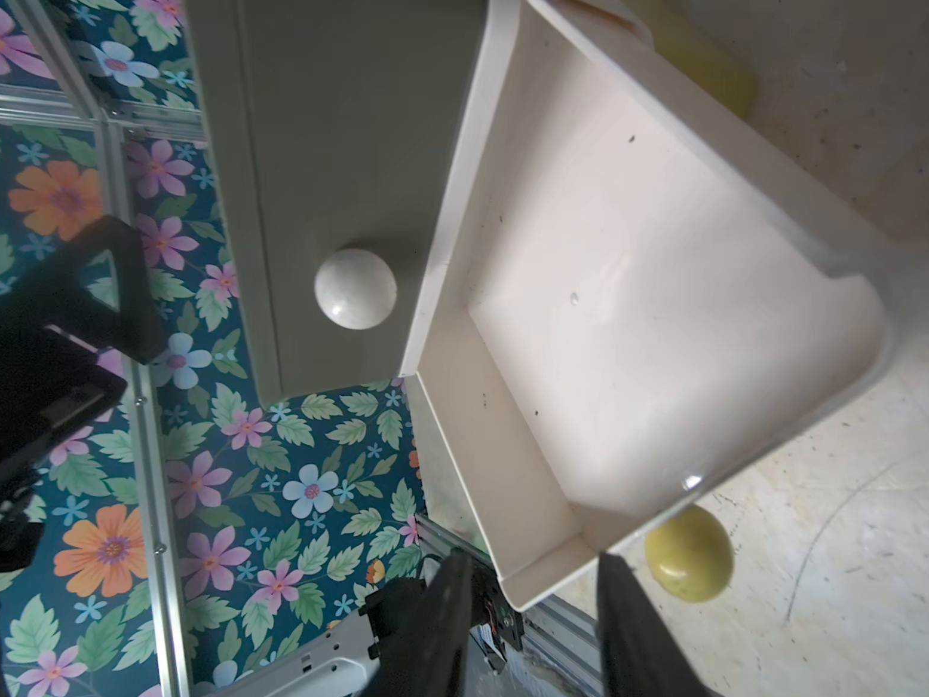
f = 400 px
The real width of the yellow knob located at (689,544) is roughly 2.6 cm.
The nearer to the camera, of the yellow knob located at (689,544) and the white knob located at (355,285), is the yellow knob.
